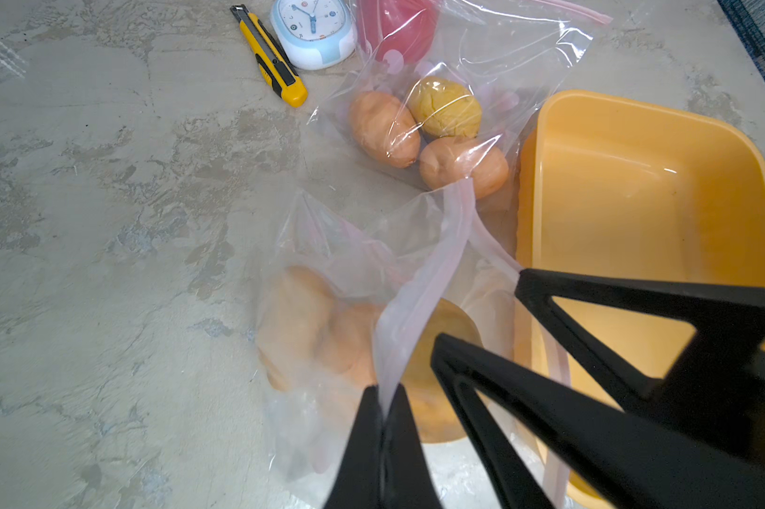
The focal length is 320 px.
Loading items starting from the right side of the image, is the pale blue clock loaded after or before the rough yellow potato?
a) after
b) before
a) after
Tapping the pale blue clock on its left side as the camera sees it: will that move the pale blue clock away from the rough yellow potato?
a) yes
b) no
b) no
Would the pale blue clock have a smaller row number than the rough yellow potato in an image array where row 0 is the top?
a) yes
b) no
a) yes
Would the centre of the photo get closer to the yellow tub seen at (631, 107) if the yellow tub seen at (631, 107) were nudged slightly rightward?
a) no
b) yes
a) no
